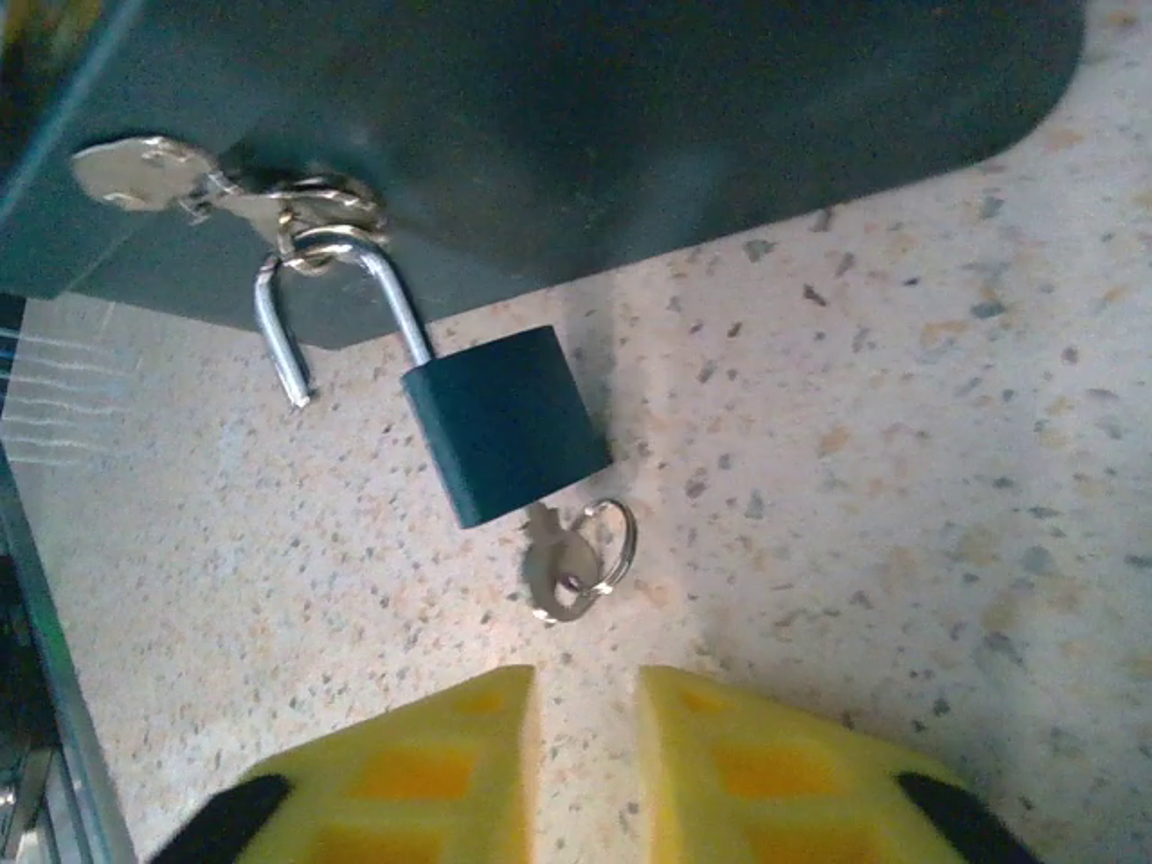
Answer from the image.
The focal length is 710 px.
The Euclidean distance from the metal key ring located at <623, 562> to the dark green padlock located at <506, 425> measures 1.1 inches.
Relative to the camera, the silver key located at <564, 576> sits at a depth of 4.5 inches.
